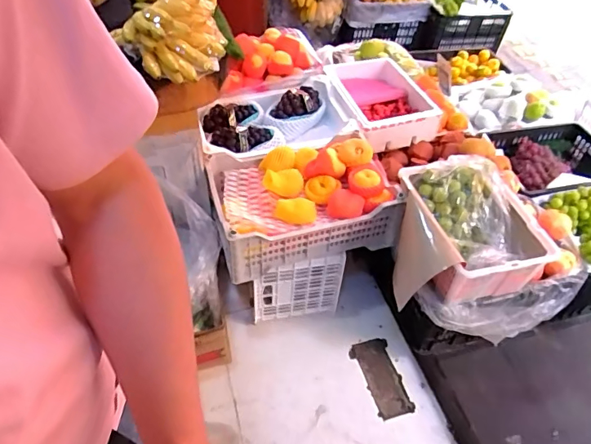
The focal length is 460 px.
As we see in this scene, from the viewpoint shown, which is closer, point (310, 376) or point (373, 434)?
point (373, 434)

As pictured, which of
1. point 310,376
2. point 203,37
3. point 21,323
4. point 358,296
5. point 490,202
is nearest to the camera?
point 21,323

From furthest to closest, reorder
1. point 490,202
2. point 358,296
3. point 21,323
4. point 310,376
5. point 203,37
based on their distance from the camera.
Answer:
1. point 358,296
2. point 310,376
3. point 490,202
4. point 203,37
5. point 21,323

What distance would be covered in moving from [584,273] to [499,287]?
1.055ft

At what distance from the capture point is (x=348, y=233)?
1.369 metres

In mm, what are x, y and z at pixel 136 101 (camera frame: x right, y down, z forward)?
(-102, -78, 298)

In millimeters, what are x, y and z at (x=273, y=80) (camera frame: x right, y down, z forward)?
(-89, -563, 1840)

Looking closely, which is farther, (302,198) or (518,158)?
(518,158)

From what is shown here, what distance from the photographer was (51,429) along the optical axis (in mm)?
306

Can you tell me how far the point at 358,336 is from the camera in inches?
63.26

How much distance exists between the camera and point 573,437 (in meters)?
1.361

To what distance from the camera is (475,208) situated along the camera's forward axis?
1278mm

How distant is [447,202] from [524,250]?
0.234 metres

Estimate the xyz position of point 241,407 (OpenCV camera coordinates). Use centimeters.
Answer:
(-16.9, 57.7, 143.8)

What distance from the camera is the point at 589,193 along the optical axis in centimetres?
153.7

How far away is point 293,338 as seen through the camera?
5.292ft

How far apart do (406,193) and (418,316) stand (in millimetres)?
394

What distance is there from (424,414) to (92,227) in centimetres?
135.8

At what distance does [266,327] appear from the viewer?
1.631m

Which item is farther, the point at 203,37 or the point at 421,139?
the point at 421,139

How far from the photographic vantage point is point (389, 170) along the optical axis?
1.623 metres

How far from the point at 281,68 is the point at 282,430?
1.311m

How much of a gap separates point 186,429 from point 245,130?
1.346 metres
